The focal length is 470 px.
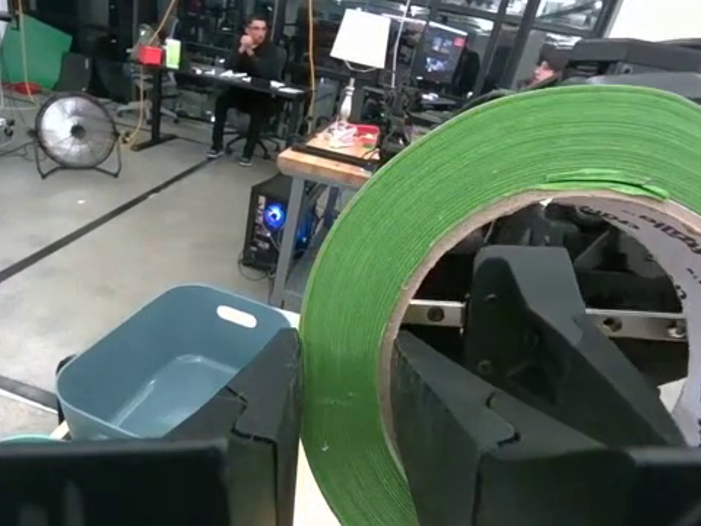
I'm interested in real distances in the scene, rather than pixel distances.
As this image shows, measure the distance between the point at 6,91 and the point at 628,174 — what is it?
575.9cm

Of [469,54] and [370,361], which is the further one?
[469,54]

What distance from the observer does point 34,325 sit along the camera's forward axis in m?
1.808

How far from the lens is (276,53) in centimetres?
362.8

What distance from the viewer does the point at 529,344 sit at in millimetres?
152

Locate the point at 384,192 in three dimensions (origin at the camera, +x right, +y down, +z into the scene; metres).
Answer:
(0.007, -0.014, 0.098)

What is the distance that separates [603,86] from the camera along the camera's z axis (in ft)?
0.314

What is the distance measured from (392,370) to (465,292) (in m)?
0.084

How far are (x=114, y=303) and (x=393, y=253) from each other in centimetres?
224.5

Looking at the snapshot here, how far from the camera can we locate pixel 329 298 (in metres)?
0.100

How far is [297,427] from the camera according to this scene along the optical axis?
0.083m

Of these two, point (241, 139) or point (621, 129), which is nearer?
point (621, 129)

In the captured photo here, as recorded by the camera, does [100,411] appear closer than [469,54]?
Yes

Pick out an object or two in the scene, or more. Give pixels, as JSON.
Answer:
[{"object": "green band", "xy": [424, 250]}]

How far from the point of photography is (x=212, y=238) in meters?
2.792

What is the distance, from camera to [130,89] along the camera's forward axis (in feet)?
15.034

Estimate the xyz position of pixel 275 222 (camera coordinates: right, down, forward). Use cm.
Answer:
(-39.0, -20.6, 241.3)

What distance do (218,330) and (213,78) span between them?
3.391 m
